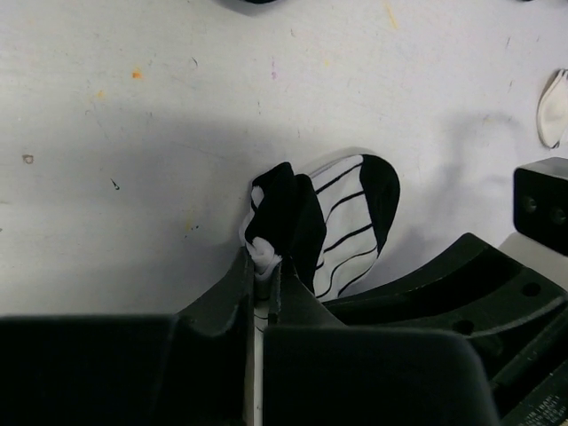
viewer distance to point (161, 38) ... 12.0 cm
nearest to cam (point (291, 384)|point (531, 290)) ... point (291, 384)
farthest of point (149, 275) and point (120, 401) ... point (149, 275)
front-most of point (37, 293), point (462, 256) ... point (37, 293)
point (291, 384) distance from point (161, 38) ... 12.6 cm
